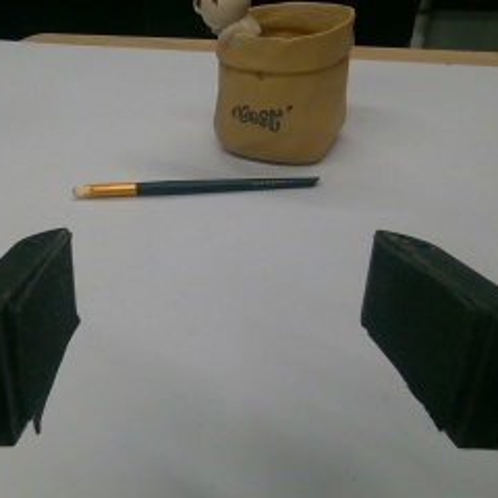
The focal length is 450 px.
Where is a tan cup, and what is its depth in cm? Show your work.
Position in the image: (281, 104)
Edges: (220, 76), (345, 86)
Size in pixels = √((345 − 220)² + (86 − 76)²) = 125 px
Actual size ≈ 7.1 cm
Distance = focal length × actual size ÷ size in pixels = 450 × 7.1 ÷ 125 = 25.6 cm
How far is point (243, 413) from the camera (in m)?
0.16
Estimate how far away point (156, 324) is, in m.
0.20
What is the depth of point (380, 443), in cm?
14.9
